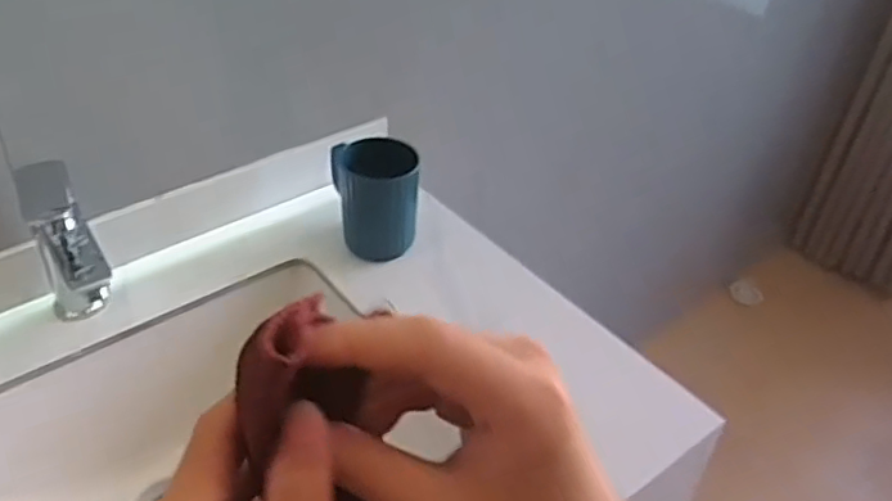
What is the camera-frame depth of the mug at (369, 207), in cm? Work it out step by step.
Edge pixels: (375, 136), (375, 262)
Real size across the line of sight ≈ 13.4 cm
Apparent size = 262 − 136 = 126 px
Focal length ≈ 740 px
Distance from the camera = focal length × real size ÷ apparent size = 740 × 13.4 ÷ 126 = 78.7 cm
